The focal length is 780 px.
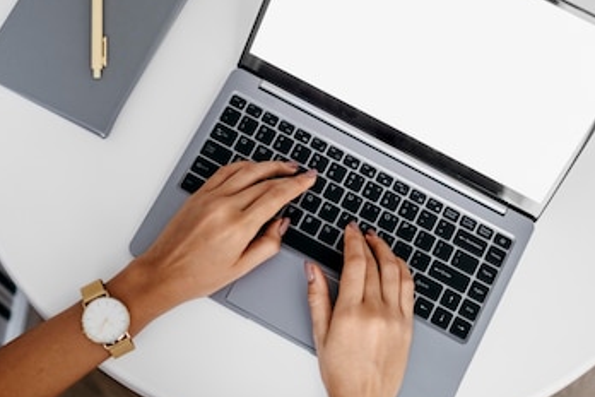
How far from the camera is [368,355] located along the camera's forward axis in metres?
0.79

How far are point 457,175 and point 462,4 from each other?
0.61 ft

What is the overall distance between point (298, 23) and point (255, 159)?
0.51 feet

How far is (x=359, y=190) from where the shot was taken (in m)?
0.85

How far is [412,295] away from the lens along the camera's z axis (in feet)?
2.66

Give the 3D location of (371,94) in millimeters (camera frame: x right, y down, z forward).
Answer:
(79, -111, 833)

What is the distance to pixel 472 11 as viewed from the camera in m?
0.76

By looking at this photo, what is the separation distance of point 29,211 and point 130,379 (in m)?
0.21

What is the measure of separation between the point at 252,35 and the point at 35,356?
0.40 metres

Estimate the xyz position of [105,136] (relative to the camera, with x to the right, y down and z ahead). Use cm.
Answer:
(-21, -7, 85)

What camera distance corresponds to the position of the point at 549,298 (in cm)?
84

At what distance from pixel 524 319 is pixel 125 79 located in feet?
1.63

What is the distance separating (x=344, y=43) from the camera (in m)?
0.82

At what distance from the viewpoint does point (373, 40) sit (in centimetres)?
81

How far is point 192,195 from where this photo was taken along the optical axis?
2.70 feet

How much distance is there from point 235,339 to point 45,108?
330mm

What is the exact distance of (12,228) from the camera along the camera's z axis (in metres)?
0.83

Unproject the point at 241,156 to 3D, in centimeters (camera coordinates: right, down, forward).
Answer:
(-6, -5, 85)
